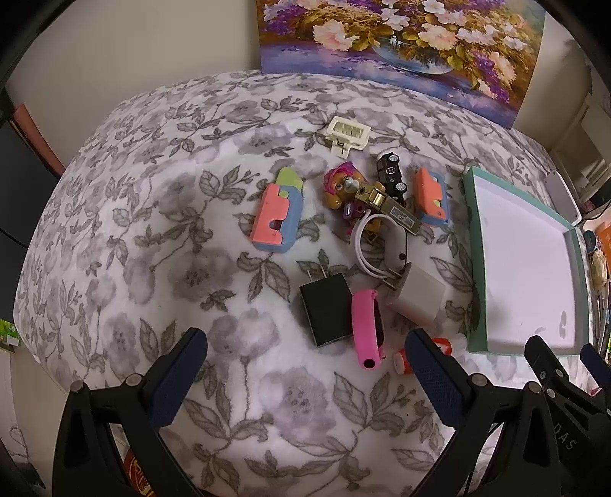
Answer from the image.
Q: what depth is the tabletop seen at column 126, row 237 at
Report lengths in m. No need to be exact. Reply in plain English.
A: Estimated at 0.24 meters.
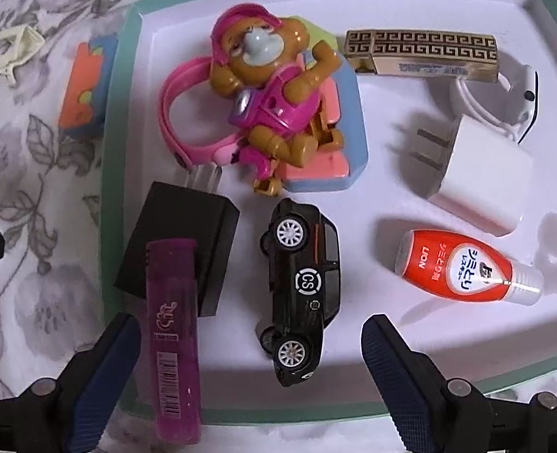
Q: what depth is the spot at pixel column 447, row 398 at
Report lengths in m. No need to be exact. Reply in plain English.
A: Estimated at 0.07 meters.
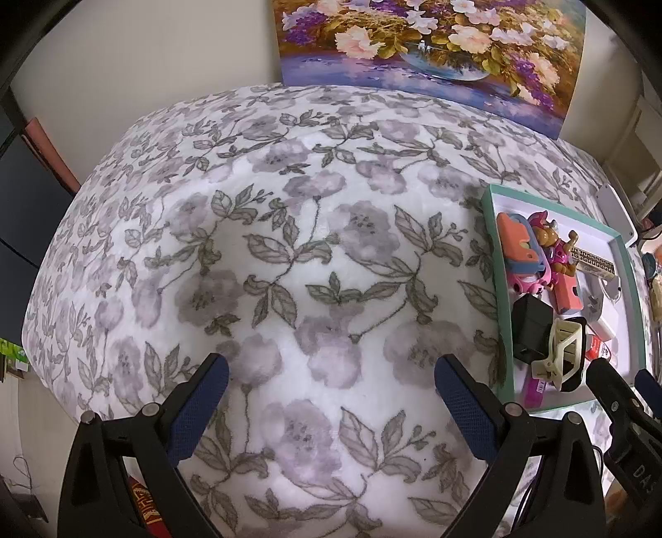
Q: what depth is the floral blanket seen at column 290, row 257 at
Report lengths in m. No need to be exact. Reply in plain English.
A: Estimated at 0.23 meters.
